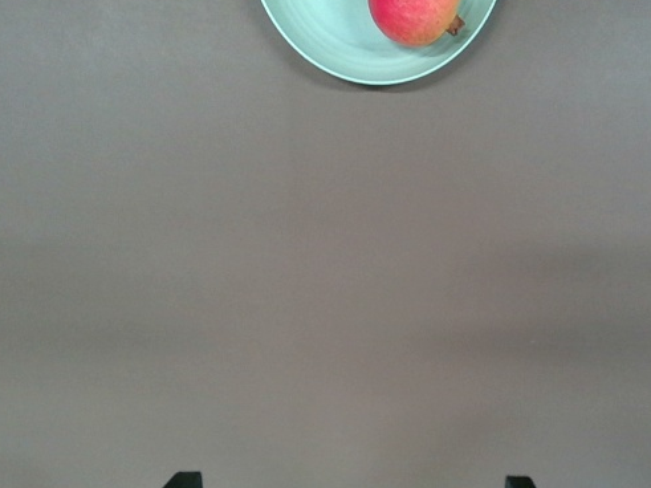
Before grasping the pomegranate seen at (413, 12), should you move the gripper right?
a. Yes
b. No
a
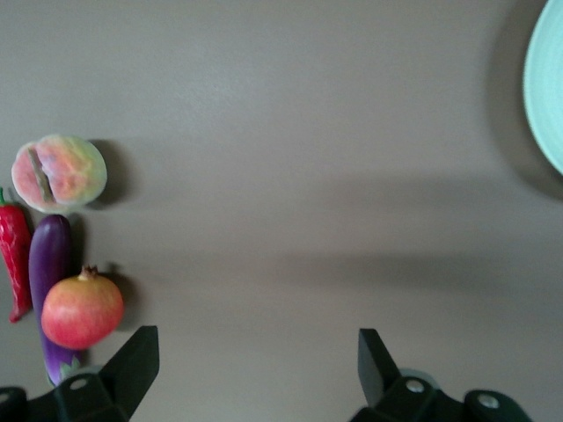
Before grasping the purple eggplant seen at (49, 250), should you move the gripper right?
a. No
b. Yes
a
